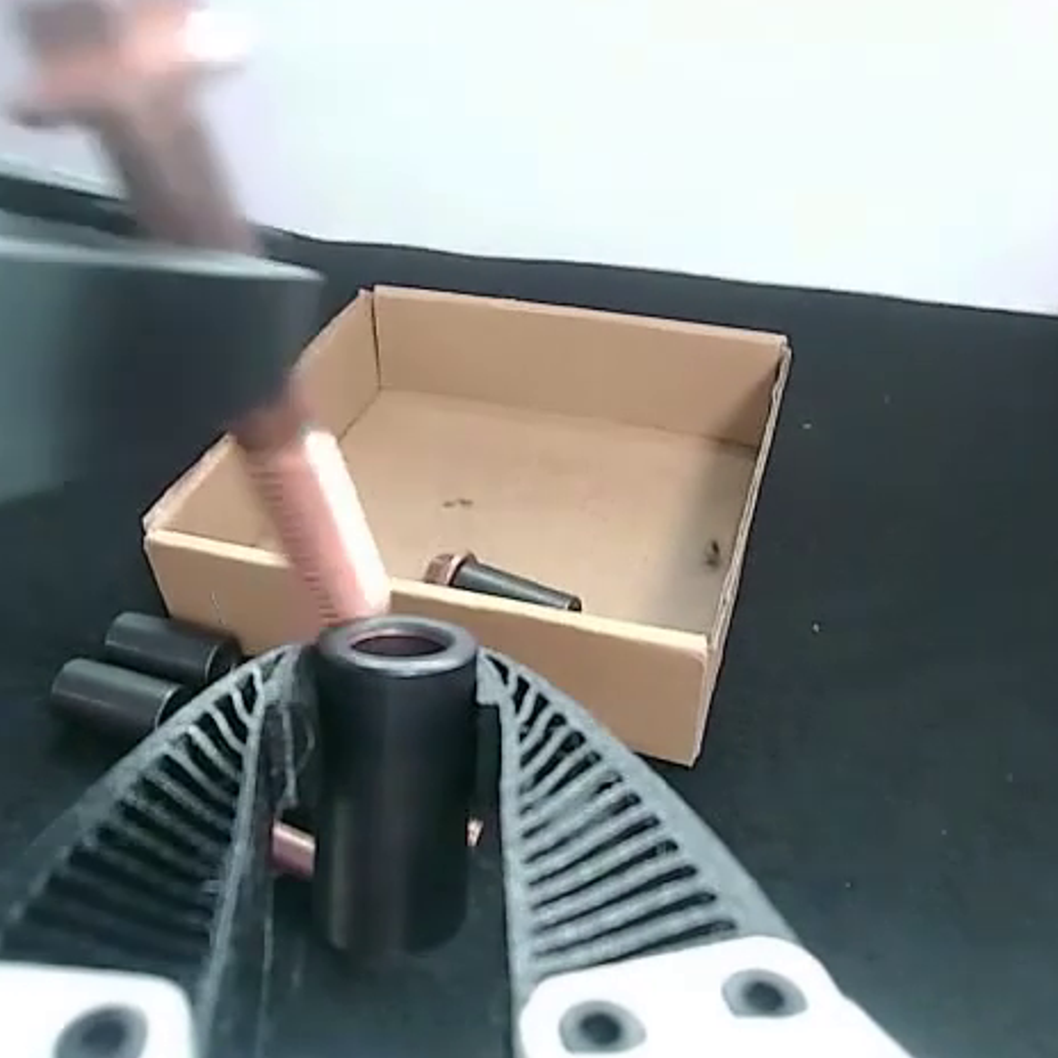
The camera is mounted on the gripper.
Q: Okay, and how long is the black sleeve, in meters?
A: 0.040
Q: Measure the box at pixel column 657, row 657 to the black sleeve at pixel column 395, row 769, straight line. (in meters)
A: 0.143
Q: Give me the width of the black sleeve, please. (in meters)
A: 0.018
